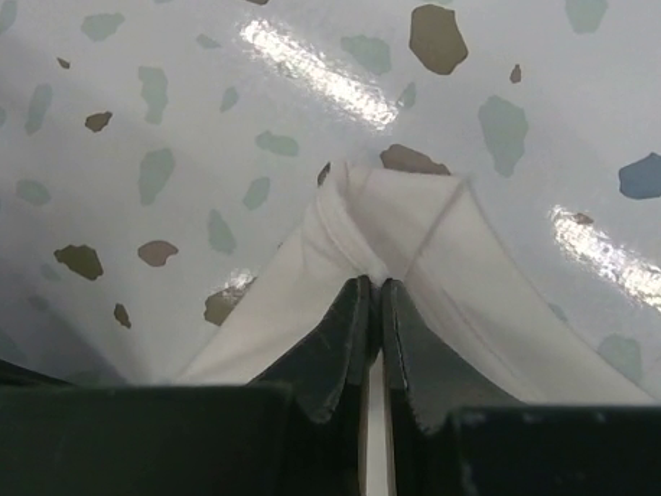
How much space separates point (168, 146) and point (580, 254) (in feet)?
0.43

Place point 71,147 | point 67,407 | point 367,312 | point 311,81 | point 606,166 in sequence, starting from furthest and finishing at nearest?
point 71,147
point 311,81
point 606,166
point 367,312
point 67,407

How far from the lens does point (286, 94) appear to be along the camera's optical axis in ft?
0.57

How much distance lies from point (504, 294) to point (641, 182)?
4.9cm

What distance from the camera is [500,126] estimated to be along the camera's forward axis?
0.16 m

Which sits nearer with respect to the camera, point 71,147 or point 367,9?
point 367,9

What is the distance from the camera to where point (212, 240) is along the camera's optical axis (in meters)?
0.19

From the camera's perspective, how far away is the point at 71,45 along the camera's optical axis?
0.19m

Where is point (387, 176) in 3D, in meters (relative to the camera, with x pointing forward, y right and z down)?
(0.166, 0.017, -0.021)

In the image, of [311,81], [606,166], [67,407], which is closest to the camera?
[67,407]

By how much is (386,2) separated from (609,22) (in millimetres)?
63

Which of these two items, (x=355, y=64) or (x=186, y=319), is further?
(x=186, y=319)

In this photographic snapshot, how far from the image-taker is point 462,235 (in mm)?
161

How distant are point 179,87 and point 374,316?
9.9cm

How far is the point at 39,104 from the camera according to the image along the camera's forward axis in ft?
0.65

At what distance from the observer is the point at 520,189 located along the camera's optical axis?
157 millimetres

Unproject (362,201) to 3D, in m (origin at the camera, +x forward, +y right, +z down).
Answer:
(0.168, 0.010, -0.014)

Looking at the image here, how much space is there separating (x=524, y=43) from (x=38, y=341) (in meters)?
0.19

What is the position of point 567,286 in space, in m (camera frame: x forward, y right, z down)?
(0.156, 0.067, 0.011)

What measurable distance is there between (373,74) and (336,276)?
2.39 inches

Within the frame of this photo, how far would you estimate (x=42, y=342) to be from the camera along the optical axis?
208 millimetres

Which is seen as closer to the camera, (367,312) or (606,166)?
(367,312)

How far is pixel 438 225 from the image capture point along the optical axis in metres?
0.16
